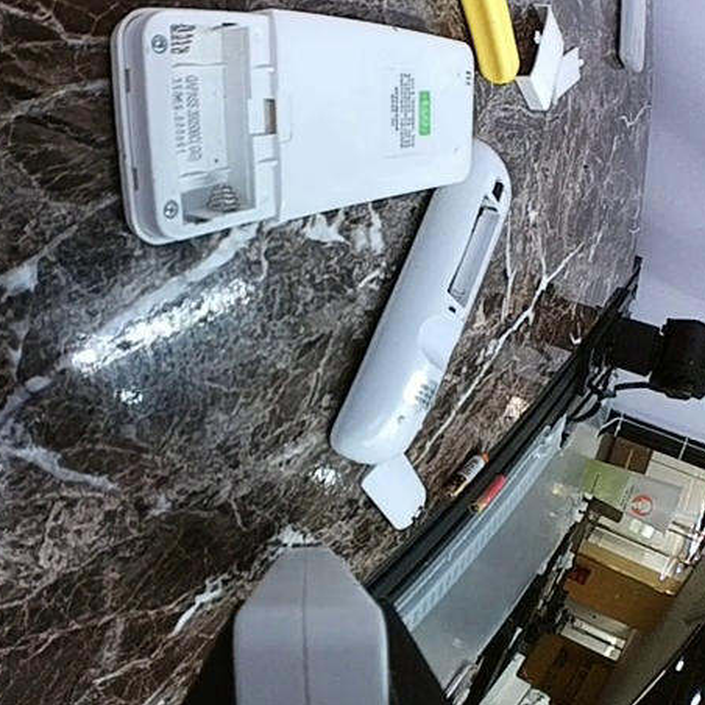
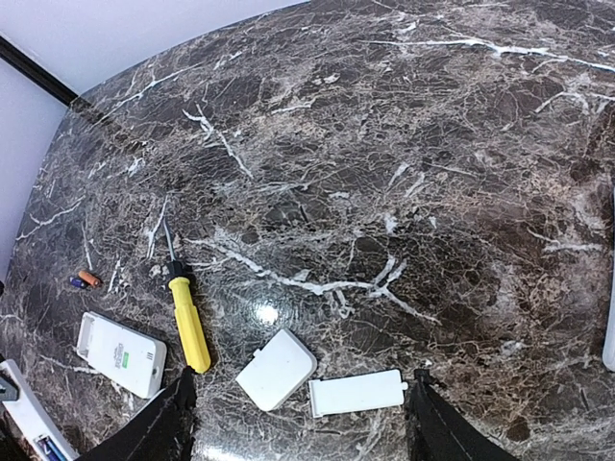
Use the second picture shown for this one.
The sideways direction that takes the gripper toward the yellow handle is left.
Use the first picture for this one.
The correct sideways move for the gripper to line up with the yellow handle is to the right.
